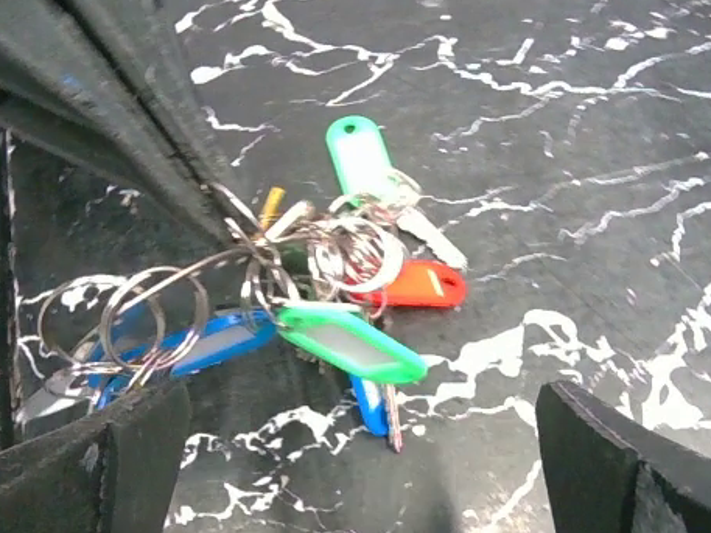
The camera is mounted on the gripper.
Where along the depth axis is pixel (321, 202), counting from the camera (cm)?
Approx. 29.1 cm
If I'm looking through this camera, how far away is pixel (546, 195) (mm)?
Approx. 287 mm
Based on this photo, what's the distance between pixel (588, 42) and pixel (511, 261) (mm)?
Approx. 123 mm
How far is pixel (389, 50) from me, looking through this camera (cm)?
Approx. 32.3 cm
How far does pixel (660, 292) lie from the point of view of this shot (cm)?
Approx. 26.6 cm
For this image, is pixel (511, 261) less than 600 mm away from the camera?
Yes
